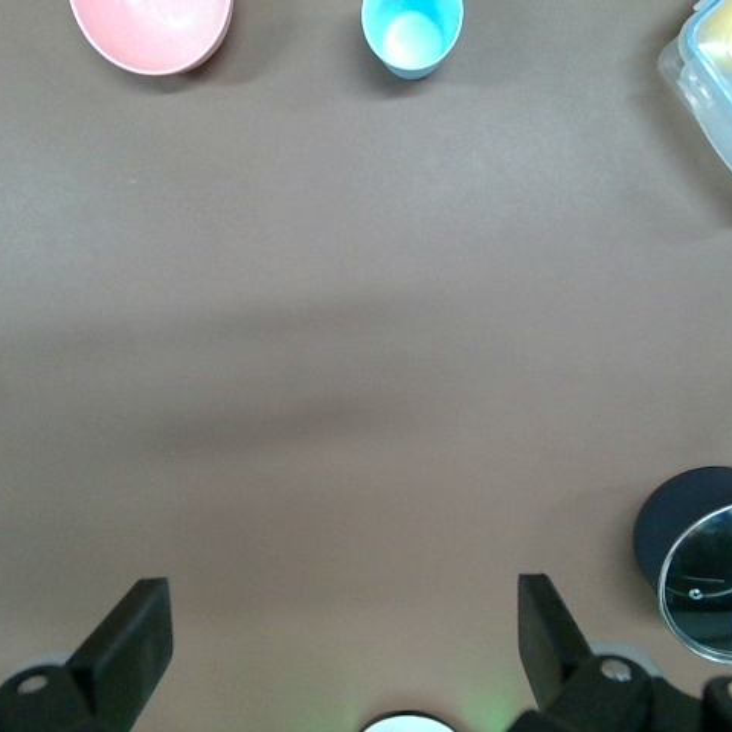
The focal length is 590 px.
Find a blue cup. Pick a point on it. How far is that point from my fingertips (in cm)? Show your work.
Where the fingertips would meet: at (347, 583), depth ≈ 16.4 cm
Blue cup: at (410, 34), depth ≈ 51.4 cm
Ahead = object depth - fingertip depth = 51.4 - 16.4 = 35.0 cm
Right of the fingertips ≈ 3.2 cm
Down from the fingertips ≈ -35.3 cm
Total distance = √(ahead² + right² + down²) = √(35.0² + 3.2² + (-35.3)²) = 49.8 cm
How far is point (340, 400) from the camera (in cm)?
60.6
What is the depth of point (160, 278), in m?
0.587
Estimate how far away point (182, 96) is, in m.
0.545
